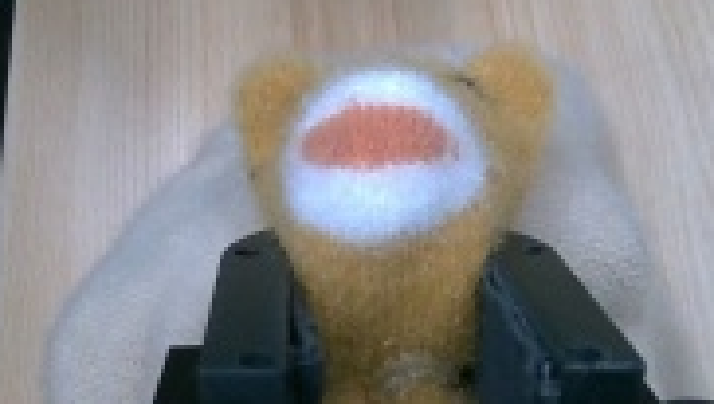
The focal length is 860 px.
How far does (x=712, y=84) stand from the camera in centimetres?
21.3

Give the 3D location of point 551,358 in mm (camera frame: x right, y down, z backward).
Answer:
(16, 13, -72)

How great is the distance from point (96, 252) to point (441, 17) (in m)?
0.109

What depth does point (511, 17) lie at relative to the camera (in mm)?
228

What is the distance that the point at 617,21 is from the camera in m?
0.223

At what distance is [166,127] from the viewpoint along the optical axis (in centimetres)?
22.7

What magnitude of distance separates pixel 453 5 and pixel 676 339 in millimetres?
103

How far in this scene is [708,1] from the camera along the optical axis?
0.223 metres

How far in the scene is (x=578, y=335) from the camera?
7.5 centimetres

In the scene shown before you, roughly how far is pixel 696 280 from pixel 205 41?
14.0cm

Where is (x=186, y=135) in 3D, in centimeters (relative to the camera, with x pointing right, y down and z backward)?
(-4.5, -1.8, -22.5)

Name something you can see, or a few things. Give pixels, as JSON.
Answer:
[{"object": "orange plush toy", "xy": [382, 186]}, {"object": "mitten", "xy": [119, 300]}]

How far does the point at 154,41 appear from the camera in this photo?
23.9 centimetres

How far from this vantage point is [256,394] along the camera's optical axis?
0.234 ft

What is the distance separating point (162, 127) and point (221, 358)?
0.163 meters
